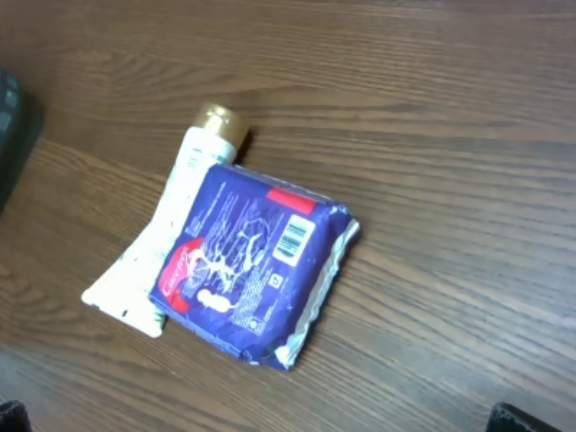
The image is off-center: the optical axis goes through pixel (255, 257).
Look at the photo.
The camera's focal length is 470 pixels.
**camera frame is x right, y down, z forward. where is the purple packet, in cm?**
(-0.6, 0.2, 33.8)

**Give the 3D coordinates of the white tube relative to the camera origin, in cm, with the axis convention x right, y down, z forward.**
(-8.5, -2.4, 41.6)

